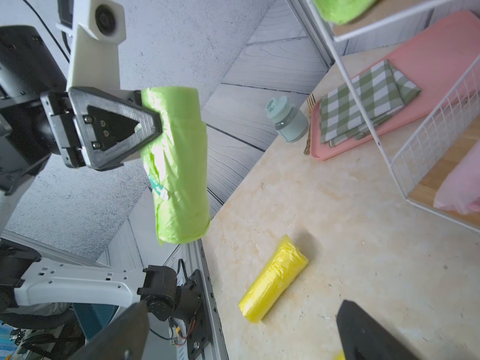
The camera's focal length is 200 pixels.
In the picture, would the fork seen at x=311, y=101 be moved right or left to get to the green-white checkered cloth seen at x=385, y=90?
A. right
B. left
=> A
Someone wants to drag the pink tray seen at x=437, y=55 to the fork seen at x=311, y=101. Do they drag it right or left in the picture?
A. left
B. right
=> A
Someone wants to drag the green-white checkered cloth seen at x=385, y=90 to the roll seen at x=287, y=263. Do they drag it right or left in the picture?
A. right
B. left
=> B
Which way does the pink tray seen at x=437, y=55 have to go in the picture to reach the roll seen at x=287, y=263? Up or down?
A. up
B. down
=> B
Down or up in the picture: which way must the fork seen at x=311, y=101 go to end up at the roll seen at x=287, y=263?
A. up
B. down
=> B
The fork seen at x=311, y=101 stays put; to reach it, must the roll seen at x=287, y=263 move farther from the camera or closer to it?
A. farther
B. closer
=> A
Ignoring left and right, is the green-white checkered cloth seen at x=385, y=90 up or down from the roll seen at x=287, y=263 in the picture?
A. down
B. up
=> B
